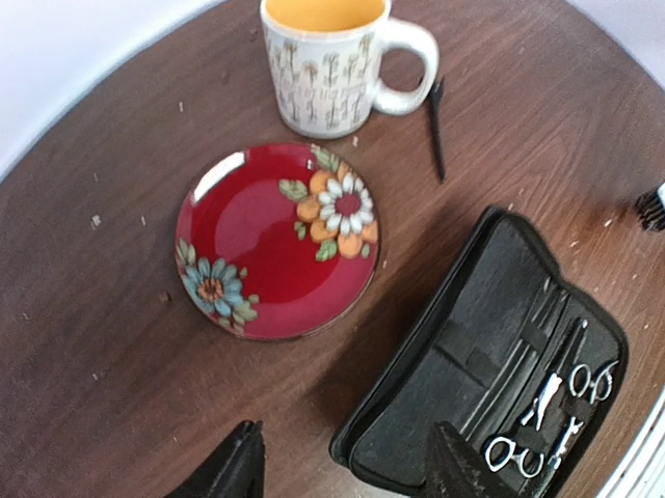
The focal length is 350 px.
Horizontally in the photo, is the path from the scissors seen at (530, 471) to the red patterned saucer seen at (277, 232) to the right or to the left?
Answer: Left
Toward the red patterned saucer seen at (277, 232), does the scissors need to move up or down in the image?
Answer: Up
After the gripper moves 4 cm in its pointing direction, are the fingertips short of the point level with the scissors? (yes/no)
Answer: Yes
